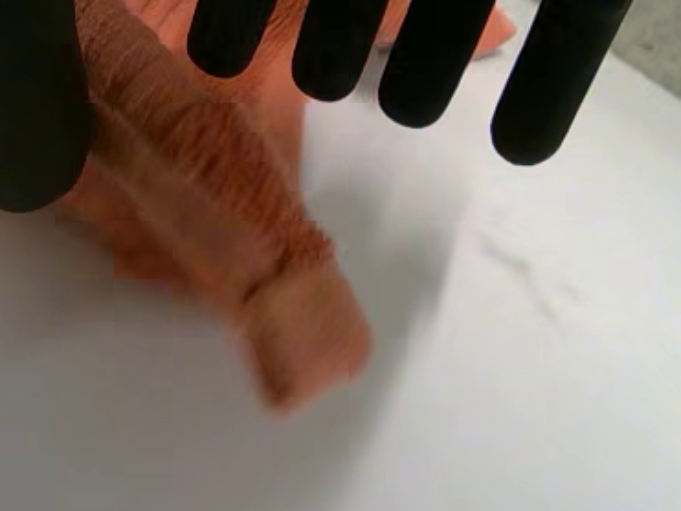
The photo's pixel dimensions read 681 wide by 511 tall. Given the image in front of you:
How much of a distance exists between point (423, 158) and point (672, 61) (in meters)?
0.39

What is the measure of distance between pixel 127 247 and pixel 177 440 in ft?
0.13

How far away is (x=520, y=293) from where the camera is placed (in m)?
0.21

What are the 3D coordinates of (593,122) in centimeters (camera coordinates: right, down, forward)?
(12.9, -6.8, 37.4)

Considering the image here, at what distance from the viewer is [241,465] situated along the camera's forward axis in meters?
0.12

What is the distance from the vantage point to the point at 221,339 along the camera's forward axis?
14.1cm

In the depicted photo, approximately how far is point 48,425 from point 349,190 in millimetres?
112

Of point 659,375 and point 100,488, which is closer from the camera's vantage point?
point 100,488

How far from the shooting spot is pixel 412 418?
154 millimetres

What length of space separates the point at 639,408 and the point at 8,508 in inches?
6.26

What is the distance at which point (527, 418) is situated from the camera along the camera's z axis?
0.17m

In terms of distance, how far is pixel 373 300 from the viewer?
0.571 ft

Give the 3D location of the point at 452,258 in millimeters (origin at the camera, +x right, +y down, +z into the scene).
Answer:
(31, 0, 204)

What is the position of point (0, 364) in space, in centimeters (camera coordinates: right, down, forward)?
(-5.4, 1.7, 11.3)

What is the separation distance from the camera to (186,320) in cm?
13.9

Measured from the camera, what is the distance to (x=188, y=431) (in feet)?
0.41

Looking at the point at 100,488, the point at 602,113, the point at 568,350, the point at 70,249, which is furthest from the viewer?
the point at 602,113

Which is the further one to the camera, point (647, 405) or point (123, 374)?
point (647, 405)

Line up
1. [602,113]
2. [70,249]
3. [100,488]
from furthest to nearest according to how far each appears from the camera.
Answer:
1. [602,113]
2. [70,249]
3. [100,488]

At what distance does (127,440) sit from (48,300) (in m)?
0.03

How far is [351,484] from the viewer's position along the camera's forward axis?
5.30 inches

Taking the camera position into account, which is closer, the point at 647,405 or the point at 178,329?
the point at 178,329

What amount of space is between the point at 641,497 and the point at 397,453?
0.07 meters
